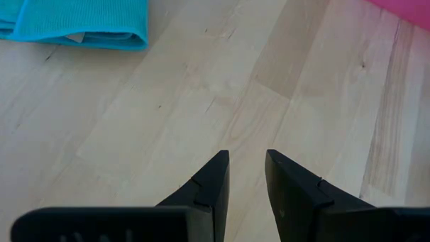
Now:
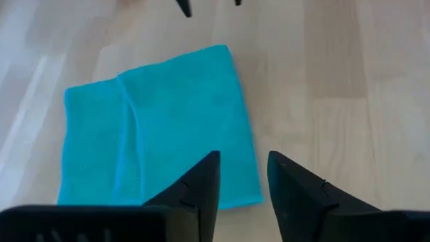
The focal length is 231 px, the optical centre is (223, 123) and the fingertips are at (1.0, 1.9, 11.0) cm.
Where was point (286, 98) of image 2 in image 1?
[232, 67]
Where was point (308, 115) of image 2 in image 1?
[243, 90]
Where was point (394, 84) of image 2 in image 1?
[311, 100]
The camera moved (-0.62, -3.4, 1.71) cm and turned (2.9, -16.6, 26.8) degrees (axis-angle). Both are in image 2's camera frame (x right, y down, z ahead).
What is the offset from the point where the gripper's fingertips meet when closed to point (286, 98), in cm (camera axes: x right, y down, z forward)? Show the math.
Same point in image 1: (232, 67)
Lens distortion: small
With the camera's turn undone = (232, 67) rotated by (-2.9, 16.6, -26.8) degrees = (274, 63)
Parallax in y = 63 − 98 = -35 px
Pixels from centre = 63 − 123 = -60 px
Depth = (focal length × move down − pixels from centre × move ahead) / parallax = (231 × (-3.4) − (-60) × 1.71) / (-35) = (-785.4 − (-102.6)) / (-35) = -682.8 / (-35) = 19.5 cm
Right of the camera = (x − centre x) × depth / focal length = (286 − 223) × 19.5 / 231 = 5.3 cm
Down from the camera = (y − centre y) × depth / focal length = (98 − 123) × 19.5 / 231 = -2.1 cm
Offset = (right, down, depth) − fingertips = (5.3, -2.1, 19.5) − (1.0, 1.9, 11.0) = (4.3, -4.0, 8.5) cm
Would the fingertips close on that exact spot? no
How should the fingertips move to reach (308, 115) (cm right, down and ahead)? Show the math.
Same point in image 1: (243, 90)
Lens distortion: small
With the camera's turn undone = (243, 90) rotated by (-2.9, 16.6, -26.8) degrees = (295, 78)
Parallax in y = 78 − 115 = -37 px
Pixels from centre = 78 − 123 = -45 px
Depth = (focal length × move down − pixels from centre × move ahead) / parallax = (231 × (-3.4) − (-45) × 1.71) / (-37) = (-785.4 − (-76.95)) / (-37) = -708.45 / (-37) = 19.1 cm
Right of the camera = (x − centre x) × depth / focal length = (308 − 223) × 19.1 / 231 = 7.0 cm
Down from the camera = (y − centre y) × depth / focal length = (115 − 123) × 19.1 / 231 = -0.7 cm
Offset = (right, down, depth) − fingertips = (7.0, -0.7, 19.1) − (1.0, 1.9, 11.0) = (6.0, -2.6, 8.1) cm
Would the fingertips close on that exact spot? no
